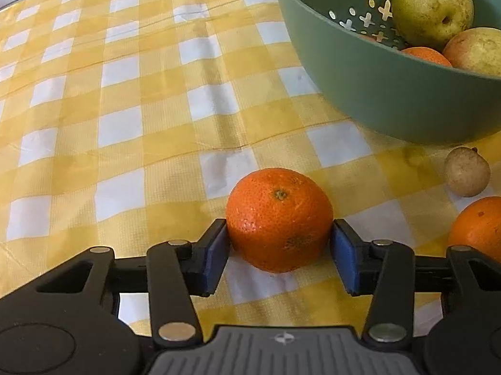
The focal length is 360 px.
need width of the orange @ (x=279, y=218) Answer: 42 millimeters.
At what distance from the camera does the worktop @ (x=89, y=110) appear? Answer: 213 millimeters.
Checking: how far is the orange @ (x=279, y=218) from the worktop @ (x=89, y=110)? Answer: 160 millimeters.
